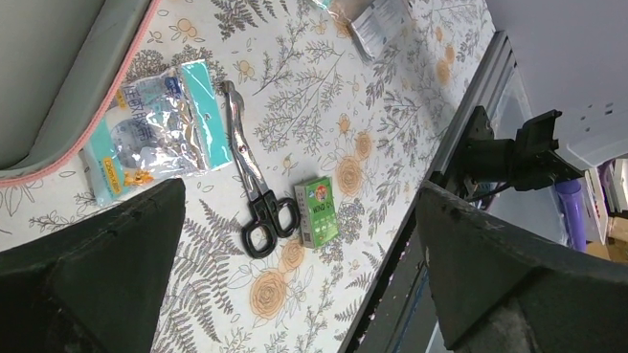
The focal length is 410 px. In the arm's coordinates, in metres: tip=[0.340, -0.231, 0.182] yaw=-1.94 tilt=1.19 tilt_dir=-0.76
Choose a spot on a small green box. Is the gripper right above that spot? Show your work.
Small green box: pixel (313, 192)
Going straight down, the gripper lands at: (123, 194)
Offset right in the picture ~ 0.163 m
Offset up in the picture ~ 0.004 m
Picture right, in the arm's axes = (cos(yaw), sin(yaw)) = (cos(-1.94), sin(-1.94)) = (-0.361, -0.933)
Picture up, in the arm's axes = (-sin(yaw), cos(yaw)) = (0.933, -0.361)
Move = offset right * picture right + offset up * picture up = 0.163 * (-0.361, -0.933) + 0.004 * (0.933, -0.361) = (-0.055, -0.154) m
Target = tip + move = (0.340, -0.231) + (-0.055, -0.154) = (0.285, -0.385) m
Length of the move = sqrt((-0.055)**2 + (-0.154)**2) = 0.164 m
Lined up (within 0.02 m)? 0.164 >= 0.02, so no
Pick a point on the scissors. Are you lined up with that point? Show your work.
Scissors: pixel (265, 205)
Going straight down, the gripper lands at: (123, 194)
Offset right in the picture ~ 0.118 m
Offset up in the picture ~ -0.007 m
Picture right, in the arm's axes = (cos(yaw), sin(yaw)) = (cos(-1.94), sin(-1.94)) = (-0.361, -0.933)
Picture up, in the arm's axes = (-sin(yaw), cos(yaw)) = (0.933, -0.361)
Move = offset right * picture right + offset up * picture up = 0.118 * (-0.361, -0.933) + (-0.007) * (0.933, -0.361) = (-0.049, -0.108) m
Target = tip + move = (0.340, -0.231) + (-0.049, -0.108) = (0.291, -0.339) m
Length of the move = sqrt((-0.049)**2 + (-0.108)**2) = 0.119 m
Lined up (within 0.02 m)? 0.119 >= 0.02, so no
